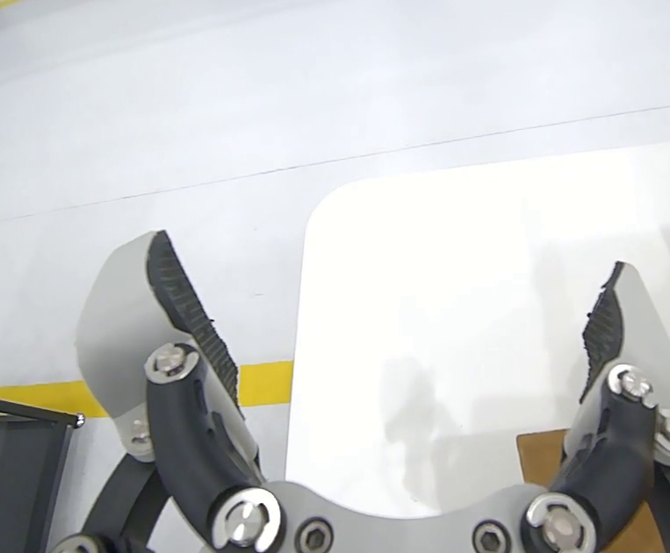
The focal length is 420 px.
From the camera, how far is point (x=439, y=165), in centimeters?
117 cm

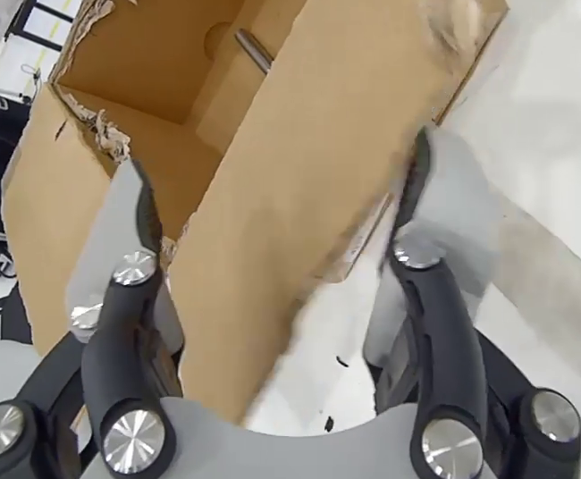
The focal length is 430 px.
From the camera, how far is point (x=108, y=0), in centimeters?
41 cm

